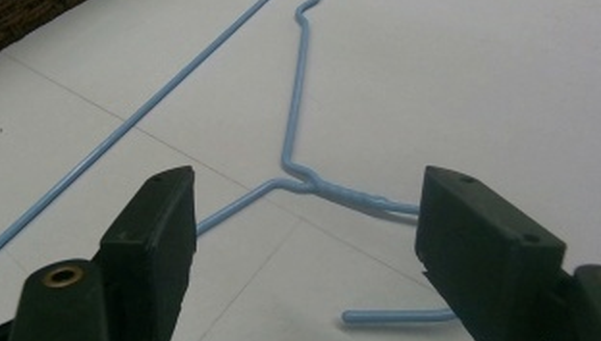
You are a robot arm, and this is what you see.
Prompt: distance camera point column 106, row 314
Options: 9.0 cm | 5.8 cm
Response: 5.8 cm

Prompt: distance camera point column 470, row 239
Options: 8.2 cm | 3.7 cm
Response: 8.2 cm

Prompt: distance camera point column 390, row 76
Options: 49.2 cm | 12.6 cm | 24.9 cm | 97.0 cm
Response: 24.9 cm

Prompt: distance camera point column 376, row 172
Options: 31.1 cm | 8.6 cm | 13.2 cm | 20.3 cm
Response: 20.3 cm

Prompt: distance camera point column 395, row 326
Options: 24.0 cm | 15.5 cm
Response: 15.5 cm

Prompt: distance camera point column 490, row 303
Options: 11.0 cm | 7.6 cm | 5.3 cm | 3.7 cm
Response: 7.6 cm

